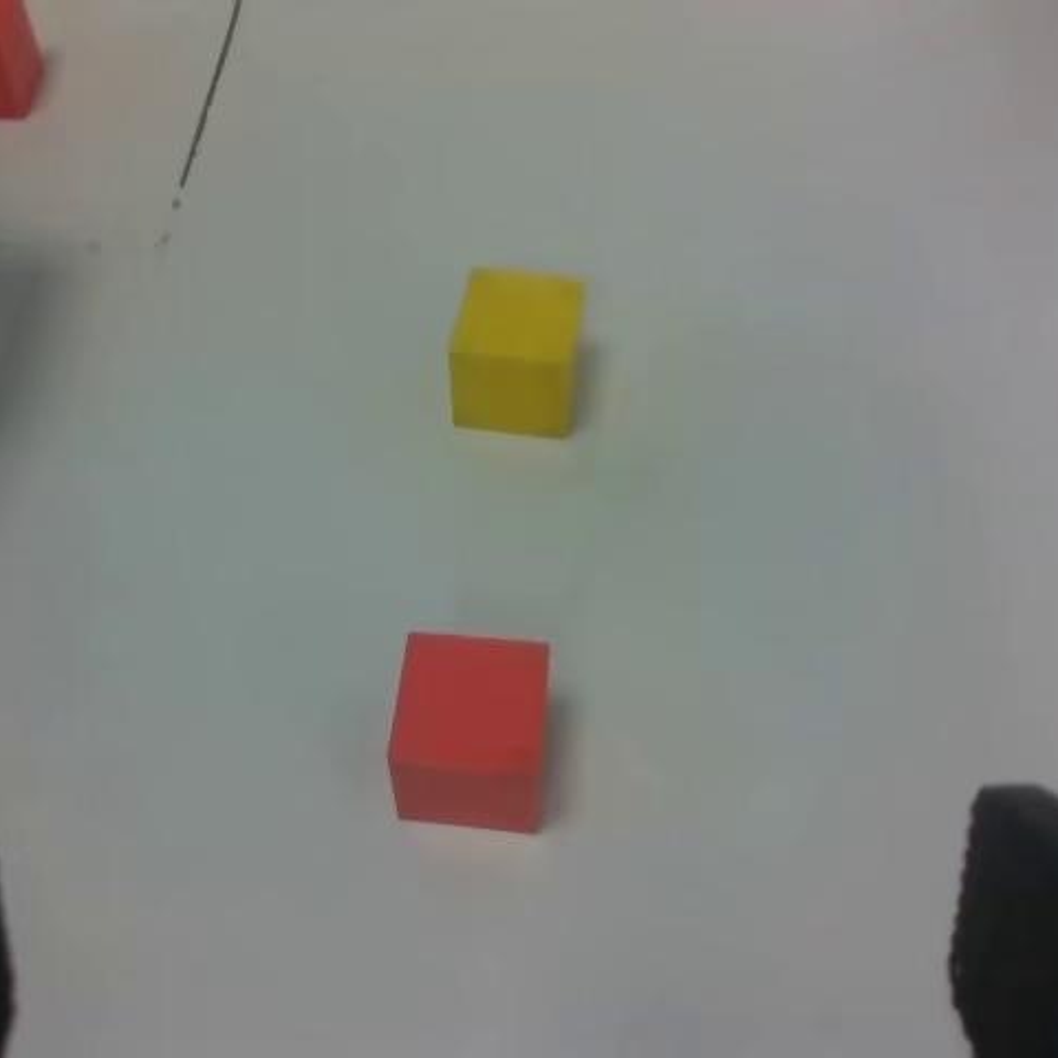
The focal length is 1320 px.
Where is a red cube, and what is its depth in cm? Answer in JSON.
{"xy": [470, 715], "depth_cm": 35.9}
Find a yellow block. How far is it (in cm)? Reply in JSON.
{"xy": [514, 347], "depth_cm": 44.1}
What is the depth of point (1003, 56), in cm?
59.3
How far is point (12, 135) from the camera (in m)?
0.593
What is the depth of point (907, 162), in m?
0.550
